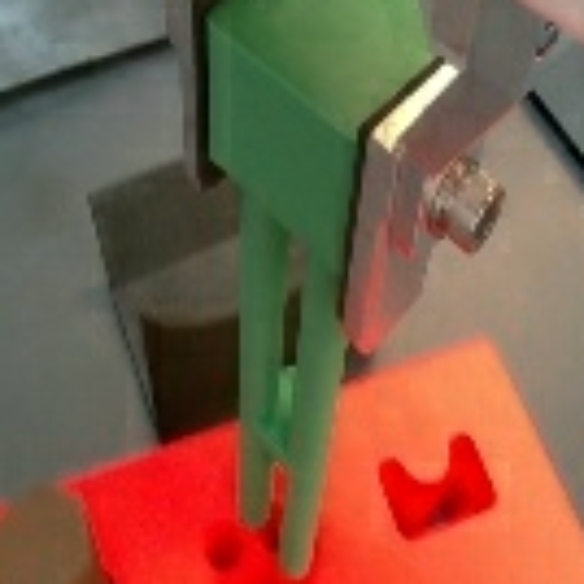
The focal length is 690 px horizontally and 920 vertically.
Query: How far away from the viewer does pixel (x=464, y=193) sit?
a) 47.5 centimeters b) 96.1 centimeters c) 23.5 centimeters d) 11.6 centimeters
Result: d) 11.6 centimeters
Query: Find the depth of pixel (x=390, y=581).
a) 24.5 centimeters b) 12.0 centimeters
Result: a) 24.5 centimeters
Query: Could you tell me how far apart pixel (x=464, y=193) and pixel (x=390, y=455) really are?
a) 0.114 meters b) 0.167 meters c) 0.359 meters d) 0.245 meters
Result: b) 0.167 meters
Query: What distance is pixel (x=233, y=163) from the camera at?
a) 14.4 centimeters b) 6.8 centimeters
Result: a) 14.4 centimeters
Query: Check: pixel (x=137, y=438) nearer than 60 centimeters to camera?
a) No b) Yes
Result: b) Yes
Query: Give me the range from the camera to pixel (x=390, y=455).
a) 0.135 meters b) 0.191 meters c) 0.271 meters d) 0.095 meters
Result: c) 0.271 meters
